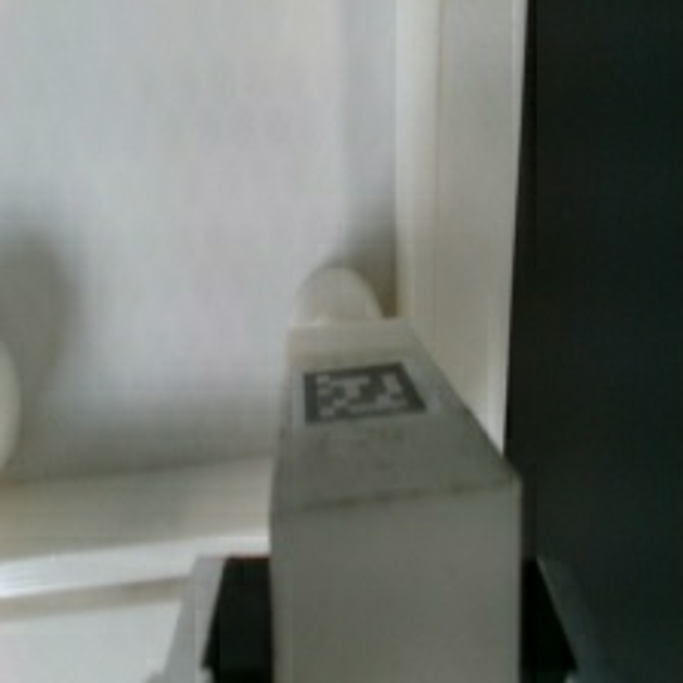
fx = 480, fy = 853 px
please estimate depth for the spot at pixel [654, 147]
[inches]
6.0 inches
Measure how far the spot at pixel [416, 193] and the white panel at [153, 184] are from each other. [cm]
7.6 centimetres
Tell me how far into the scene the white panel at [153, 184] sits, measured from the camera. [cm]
14.0 centimetres
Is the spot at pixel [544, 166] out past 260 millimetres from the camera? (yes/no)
no
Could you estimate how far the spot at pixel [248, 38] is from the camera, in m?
0.135 metres
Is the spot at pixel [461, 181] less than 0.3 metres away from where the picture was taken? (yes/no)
yes
